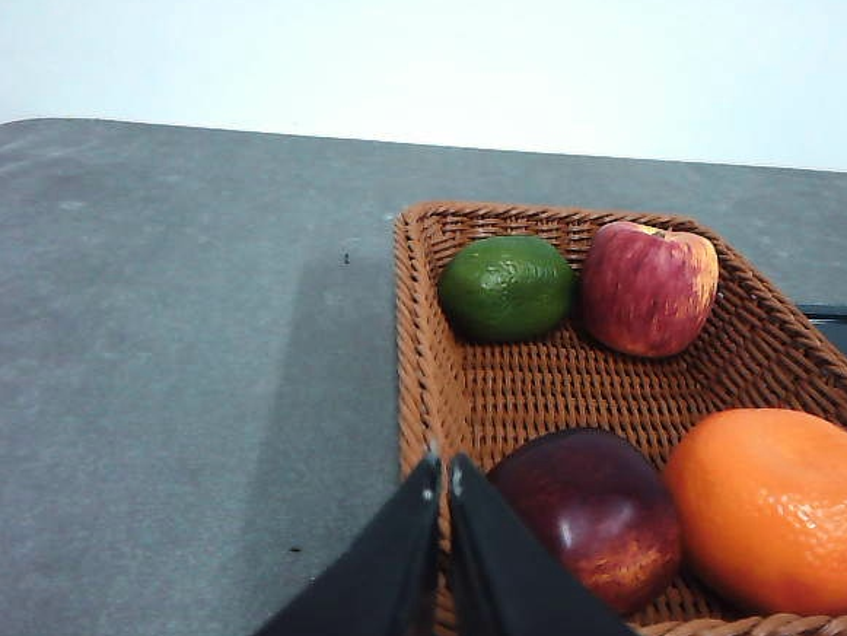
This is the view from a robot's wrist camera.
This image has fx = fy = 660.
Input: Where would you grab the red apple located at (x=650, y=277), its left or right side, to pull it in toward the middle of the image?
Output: Left
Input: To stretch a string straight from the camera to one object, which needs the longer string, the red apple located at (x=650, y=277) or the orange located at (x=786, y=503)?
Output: The red apple
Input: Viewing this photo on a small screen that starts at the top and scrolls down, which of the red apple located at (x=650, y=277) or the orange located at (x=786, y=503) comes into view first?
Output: The red apple
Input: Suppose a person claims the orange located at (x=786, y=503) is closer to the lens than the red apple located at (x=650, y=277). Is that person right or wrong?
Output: Right
